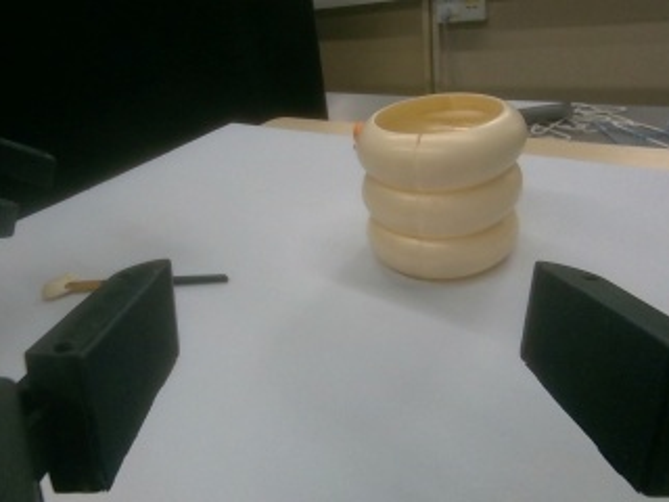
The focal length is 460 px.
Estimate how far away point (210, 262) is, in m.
0.375
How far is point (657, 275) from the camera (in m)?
0.268
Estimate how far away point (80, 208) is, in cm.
52.0
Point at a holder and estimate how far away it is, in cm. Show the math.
Position in the image: (444, 187)
Endpoints: (362, 186), (521, 186)
Span in pixels = 521 - 362 = 159 px
Actual span ≈ 9.7 cm
Depth = focal length · actual span / span in pixels = 460 · 9.7 / 159 = 28.1 cm
